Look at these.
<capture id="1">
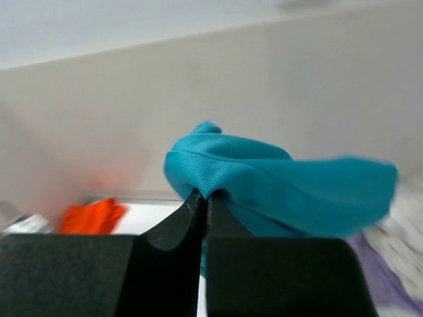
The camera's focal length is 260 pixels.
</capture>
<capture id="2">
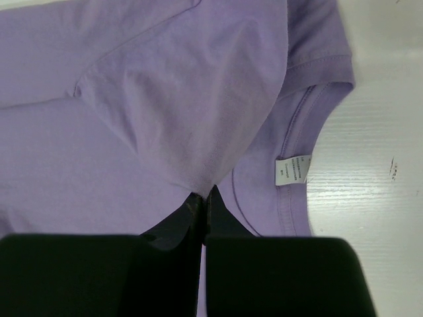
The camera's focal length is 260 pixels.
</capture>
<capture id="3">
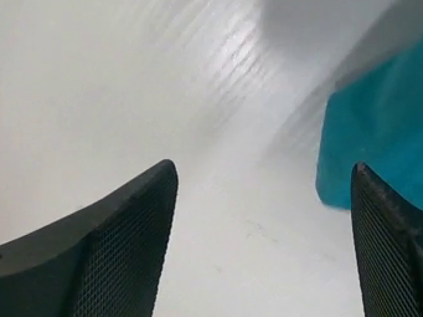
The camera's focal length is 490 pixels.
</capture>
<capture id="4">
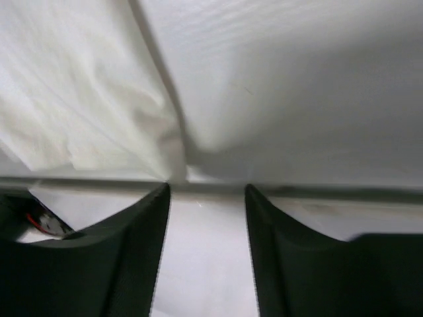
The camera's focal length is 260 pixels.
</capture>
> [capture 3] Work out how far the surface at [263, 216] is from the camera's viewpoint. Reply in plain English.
It's roughly 25.1cm from the lens.
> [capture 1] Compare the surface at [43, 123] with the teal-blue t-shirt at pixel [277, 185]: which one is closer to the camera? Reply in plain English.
I'd say the teal-blue t-shirt at pixel [277, 185].
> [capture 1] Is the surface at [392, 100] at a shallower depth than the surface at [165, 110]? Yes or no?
yes
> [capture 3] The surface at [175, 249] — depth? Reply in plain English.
Estimated at 27.9cm.
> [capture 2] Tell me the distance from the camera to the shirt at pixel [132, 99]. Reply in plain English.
It's 23.3cm away.
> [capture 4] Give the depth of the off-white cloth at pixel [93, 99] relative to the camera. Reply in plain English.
Looks like 15.4cm.
